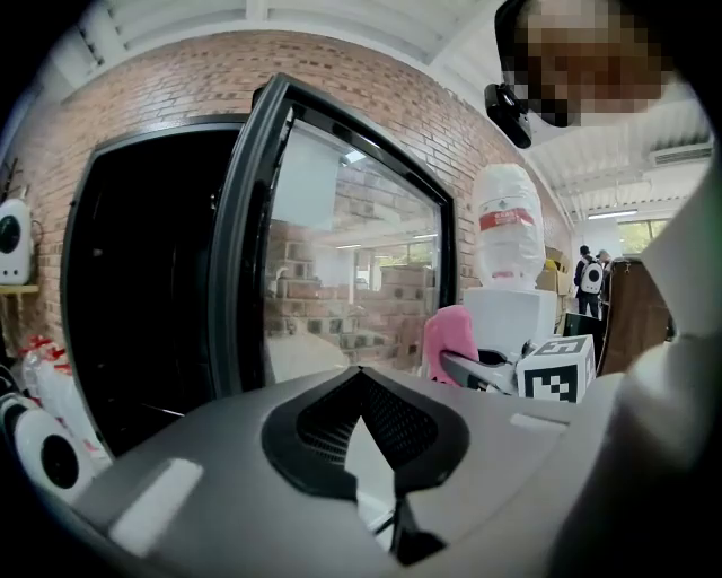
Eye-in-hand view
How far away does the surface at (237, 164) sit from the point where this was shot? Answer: 8.9 cm
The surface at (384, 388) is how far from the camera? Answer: 7.9 cm
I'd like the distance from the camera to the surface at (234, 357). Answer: 9.4 cm
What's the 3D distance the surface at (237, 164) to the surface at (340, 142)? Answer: 12.8 cm
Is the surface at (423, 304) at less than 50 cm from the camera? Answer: yes
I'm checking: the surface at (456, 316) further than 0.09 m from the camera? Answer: yes
